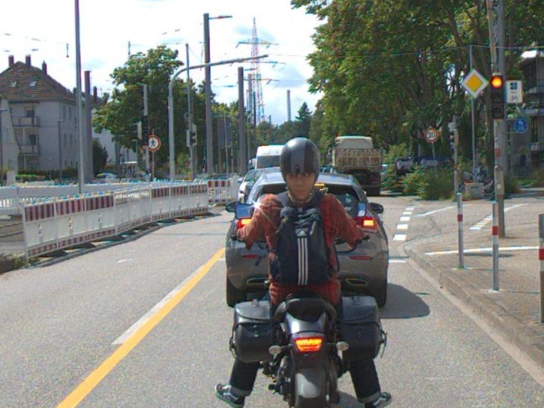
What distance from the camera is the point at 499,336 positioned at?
36.5 feet

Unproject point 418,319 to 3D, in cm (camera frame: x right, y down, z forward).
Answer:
(148, 111, 1248)

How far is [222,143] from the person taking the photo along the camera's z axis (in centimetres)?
5611

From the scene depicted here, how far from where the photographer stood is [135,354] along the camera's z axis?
404 inches

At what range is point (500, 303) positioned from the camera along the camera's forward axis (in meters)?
13.0

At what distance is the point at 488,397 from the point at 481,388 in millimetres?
305

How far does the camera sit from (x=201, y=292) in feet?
50.1

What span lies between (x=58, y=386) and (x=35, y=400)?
1.41 ft

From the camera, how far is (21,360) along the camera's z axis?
10.3 metres

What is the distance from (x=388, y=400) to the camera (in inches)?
296

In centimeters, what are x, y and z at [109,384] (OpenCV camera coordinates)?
(-113, 120, 878)

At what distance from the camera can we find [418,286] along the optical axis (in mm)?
16236

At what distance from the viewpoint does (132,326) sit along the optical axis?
39.3 ft

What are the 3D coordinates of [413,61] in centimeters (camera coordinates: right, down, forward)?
(890, -855, 7735)
